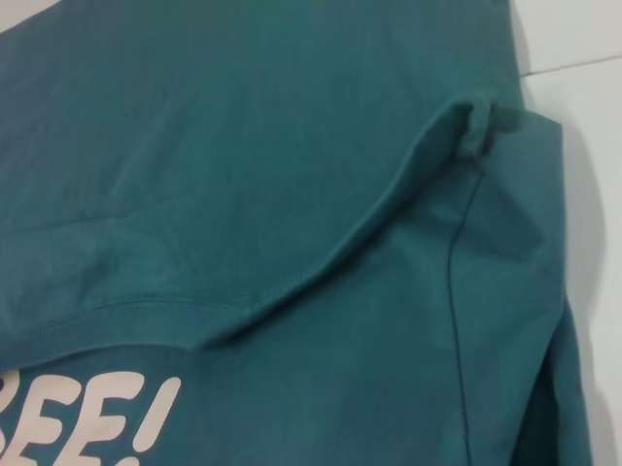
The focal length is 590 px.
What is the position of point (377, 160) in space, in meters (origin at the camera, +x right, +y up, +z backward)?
(0.031, 0.038, -0.297)

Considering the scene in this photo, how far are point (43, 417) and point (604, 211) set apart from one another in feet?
0.916

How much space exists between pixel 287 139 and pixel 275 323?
0.111 metres

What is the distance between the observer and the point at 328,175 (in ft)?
1.000

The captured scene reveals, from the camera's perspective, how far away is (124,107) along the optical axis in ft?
1.326

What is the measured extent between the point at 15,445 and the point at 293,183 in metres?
0.192

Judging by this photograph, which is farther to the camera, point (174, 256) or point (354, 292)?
point (174, 256)

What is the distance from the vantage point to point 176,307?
30.0cm

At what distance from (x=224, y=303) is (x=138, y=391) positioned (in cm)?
5.8

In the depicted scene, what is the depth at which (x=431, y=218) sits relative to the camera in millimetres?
266

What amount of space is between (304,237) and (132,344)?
0.103m

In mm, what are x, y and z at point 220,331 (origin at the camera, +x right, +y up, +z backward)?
(-46, -46, -282)

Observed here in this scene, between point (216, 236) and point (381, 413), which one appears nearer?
point (381, 413)

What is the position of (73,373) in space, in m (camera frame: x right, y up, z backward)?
(-0.125, -0.071, -0.305)

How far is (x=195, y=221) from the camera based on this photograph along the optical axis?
0.325 meters

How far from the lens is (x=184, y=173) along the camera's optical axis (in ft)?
1.144

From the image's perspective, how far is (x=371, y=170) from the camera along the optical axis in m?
0.295

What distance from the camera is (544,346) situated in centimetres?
21.8

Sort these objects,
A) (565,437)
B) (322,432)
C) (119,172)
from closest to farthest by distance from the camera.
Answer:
(565,437) → (322,432) → (119,172)

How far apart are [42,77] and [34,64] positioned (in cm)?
2.4

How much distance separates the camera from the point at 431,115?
29.8cm

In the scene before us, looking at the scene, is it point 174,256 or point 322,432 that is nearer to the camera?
point 322,432

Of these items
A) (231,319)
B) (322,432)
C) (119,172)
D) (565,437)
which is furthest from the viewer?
(119,172)
